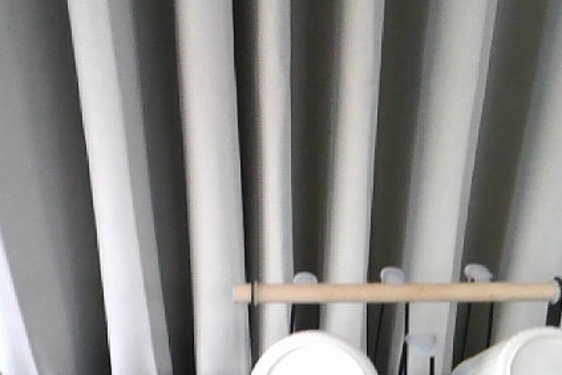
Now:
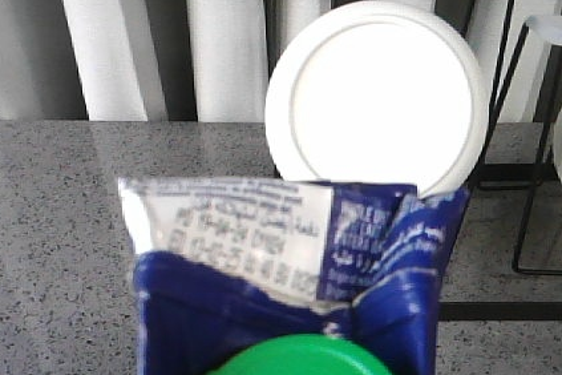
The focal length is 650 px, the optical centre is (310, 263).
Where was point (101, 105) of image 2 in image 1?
[124, 372]
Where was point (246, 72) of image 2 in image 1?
[234, 347]
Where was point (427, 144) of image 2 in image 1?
out of view
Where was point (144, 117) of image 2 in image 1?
out of view
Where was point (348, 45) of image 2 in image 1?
[296, 361]
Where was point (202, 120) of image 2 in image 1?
out of view
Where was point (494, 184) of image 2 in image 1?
out of view
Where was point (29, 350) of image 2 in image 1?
out of view
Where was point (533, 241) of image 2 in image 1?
out of view
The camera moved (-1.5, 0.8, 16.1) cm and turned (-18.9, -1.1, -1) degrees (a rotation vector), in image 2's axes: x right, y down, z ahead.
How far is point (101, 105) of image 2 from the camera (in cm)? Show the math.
Same point in image 1: (124, 372)
Lens distortion: small
With the camera's turn undone = (124, 372) rotated by (18.9, 1.1, 1) degrees = (137, 152)
Disparity in y = 152 - 105 = 47 px
Pixels from centre = 152 - 263 = -111 px
Depth = (focal length * move down - pixels from centre * move ahead) / disparity = (650 * 0.8 - (-111) * 16.1) / 47 = (520 - (-1787.1)) / 47 = 2307.1 / 47 = 49.1 cm
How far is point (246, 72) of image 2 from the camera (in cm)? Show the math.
Same point in image 1: (234, 347)
Lens distortion: small
With the camera's turn undone = (234, 347) rotated by (18.9, 1.1, 1) degrees = (246, 129)
Disparity in y = 129 - 72 = 57 px
Pixels from centre = 129 - 263 = -134 px
Depth = (focal length * move down - pixels from centre * move ahead) / disparity = (650 * 0.8 - (-134) * 16.1) / 57 = (520 - (-2157.4)) / 57 = 2677.4 / 57 = 47.0 cm
